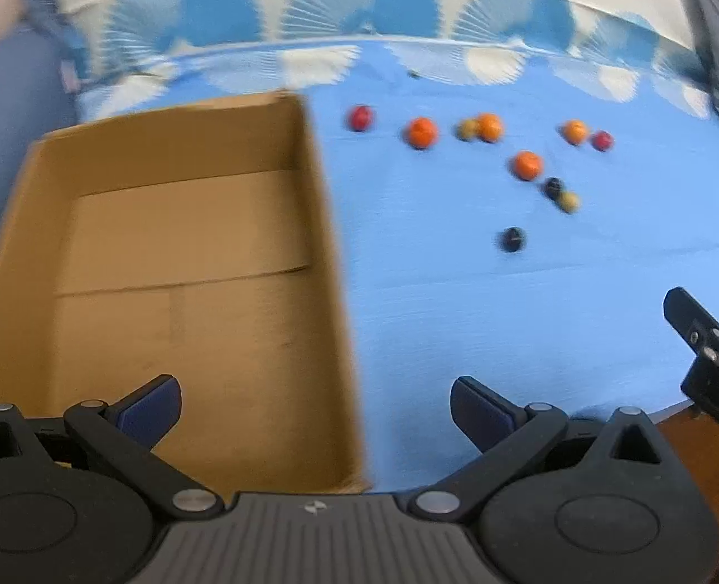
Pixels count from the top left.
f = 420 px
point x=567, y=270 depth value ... 43.0 centimeters
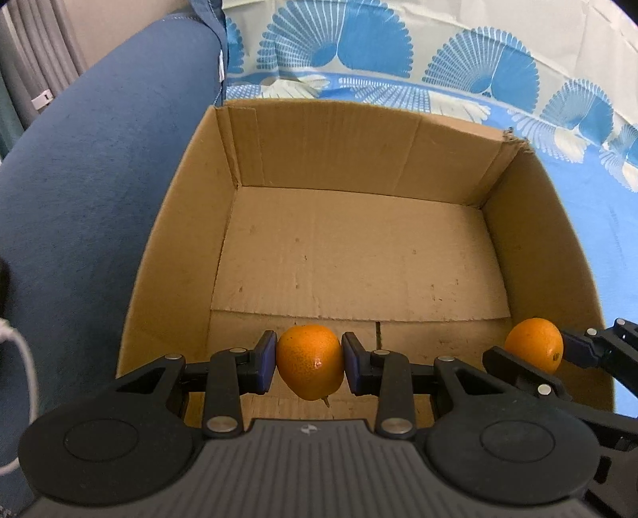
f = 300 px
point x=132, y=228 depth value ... 19.3 centimeters
